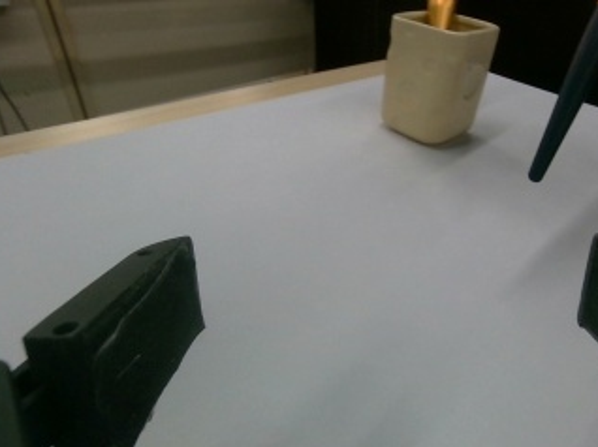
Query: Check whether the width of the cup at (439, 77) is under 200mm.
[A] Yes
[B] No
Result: A
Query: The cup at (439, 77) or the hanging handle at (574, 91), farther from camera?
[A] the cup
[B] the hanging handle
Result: A
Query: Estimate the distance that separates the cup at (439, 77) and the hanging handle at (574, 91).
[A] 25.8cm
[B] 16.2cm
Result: B
